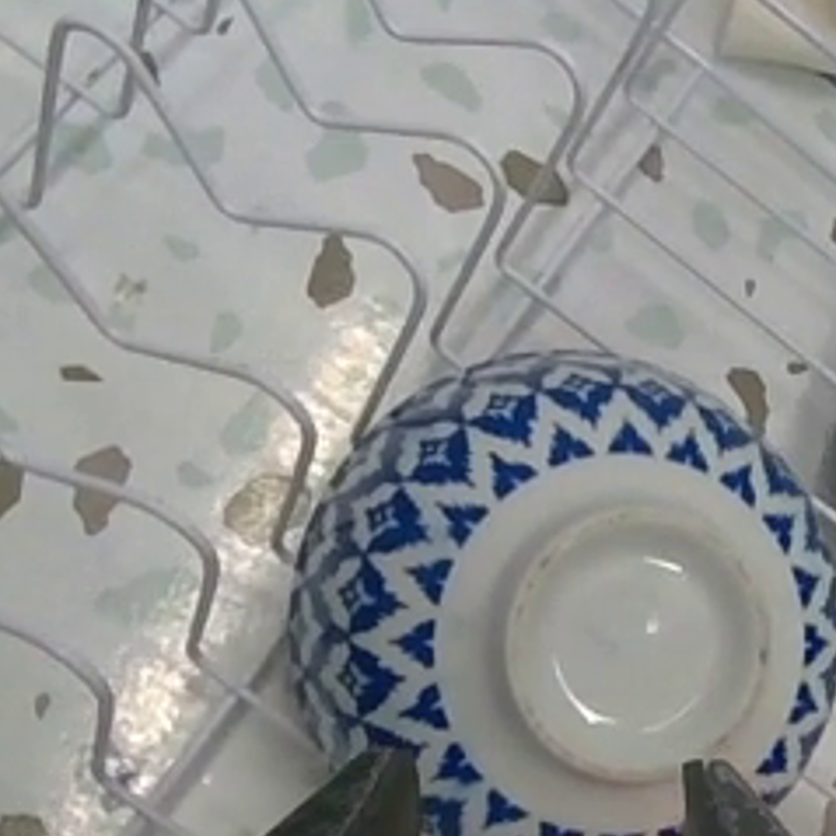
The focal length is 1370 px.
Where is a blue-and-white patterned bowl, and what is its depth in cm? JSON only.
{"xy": [568, 582], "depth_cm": 24.1}
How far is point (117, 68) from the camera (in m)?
0.332
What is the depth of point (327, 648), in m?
0.270
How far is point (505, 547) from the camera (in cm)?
24.2
